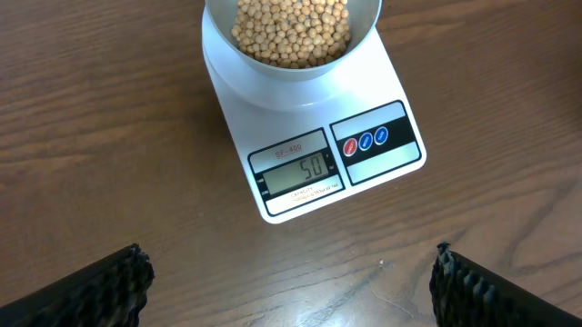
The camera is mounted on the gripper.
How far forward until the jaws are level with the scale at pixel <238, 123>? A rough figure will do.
Approx. 6 in

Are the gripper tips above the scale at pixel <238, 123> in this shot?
No

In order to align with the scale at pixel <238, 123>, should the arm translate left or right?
Left

